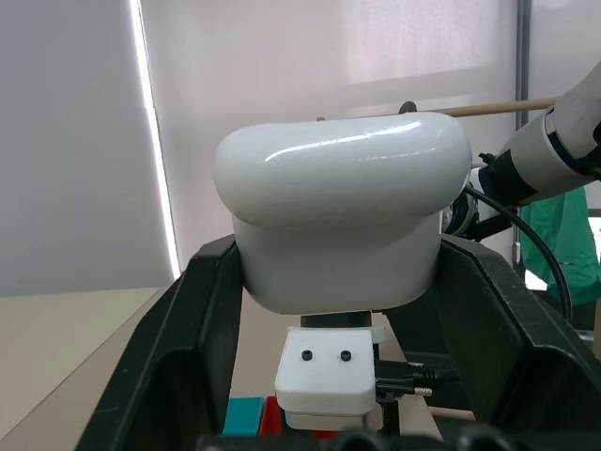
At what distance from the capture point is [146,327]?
0.209ft

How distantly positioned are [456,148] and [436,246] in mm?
25

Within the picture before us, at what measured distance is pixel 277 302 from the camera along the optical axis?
9.4 cm

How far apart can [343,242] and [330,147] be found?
24 millimetres

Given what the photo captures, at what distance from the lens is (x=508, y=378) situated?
62mm

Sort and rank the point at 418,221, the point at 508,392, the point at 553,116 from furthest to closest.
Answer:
the point at 553,116, the point at 418,221, the point at 508,392

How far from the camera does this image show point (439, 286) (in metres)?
0.093

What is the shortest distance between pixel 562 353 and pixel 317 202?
0.159 feet

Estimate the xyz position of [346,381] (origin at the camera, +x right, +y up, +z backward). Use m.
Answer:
(0.023, -0.078, -0.183)

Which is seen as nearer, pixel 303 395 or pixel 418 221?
pixel 418 221

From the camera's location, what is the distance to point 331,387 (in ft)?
0.596

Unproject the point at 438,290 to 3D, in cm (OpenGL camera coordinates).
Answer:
(3.5, -1.6, -9.3)

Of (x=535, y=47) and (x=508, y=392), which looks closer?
(x=508, y=392)

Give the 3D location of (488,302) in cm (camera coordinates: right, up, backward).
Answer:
(3.5, -1.4, -6.7)

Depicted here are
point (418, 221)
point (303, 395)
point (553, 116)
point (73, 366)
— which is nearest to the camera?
point (418, 221)

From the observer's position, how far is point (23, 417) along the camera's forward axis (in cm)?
34.0

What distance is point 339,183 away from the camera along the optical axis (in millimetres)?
73

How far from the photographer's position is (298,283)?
9.2cm

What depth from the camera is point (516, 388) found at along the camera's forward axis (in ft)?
0.202

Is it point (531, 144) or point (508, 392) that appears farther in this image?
point (531, 144)

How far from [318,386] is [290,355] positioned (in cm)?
2.4

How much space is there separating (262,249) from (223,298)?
0.016 m
